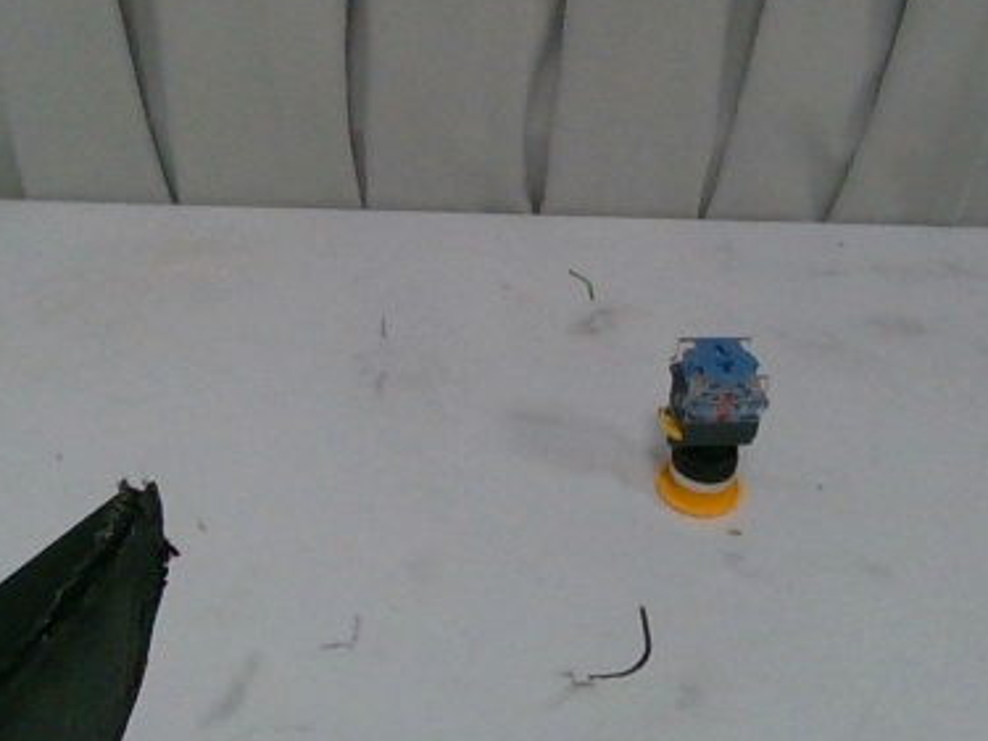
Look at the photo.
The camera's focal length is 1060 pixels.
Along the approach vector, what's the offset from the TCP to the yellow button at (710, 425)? 0.27 meters
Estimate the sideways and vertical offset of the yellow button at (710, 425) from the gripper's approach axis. 0.09 meters right / 0.21 meters down
